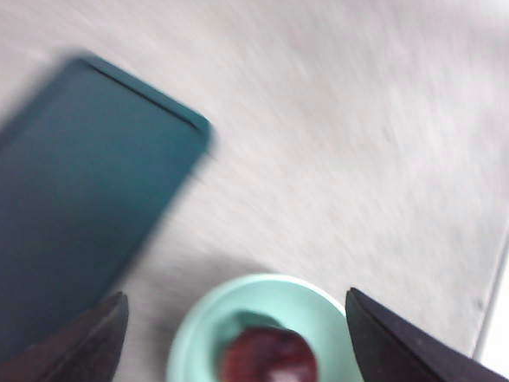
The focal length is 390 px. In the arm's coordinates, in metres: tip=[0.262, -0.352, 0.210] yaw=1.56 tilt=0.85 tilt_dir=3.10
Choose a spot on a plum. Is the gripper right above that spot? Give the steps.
Plum: at (268, 372)
Where the gripper would land: (234, 358)
Gap right in the image ≈ 0.020 m
Gap up in the image ≈ -0.008 m
Image right, in the arm's axes = (cos(yaw), sin(yaw)) = (cos(1.56), sin(1.56)) = (0.011, 1.000)
Image up, in the arm's axes = (-sin(yaw), cos(yaw)) = (-1.000, 0.011)
Move = gap right × image right + gap up × image up = 0.020 × (0.011, 1.000) + (-0.008) × (-1.000, 0.011) = (0.008, 0.020) m
Target = tip + move = (0.262, -0.352) + (0.008, 0.020) = (0.270, -0.332) m
Length of the move = √(0.008² + 0.020²) = 0.022 m
Lined up (within 0.02 m)? 0.022 ≥ 0.02, so no
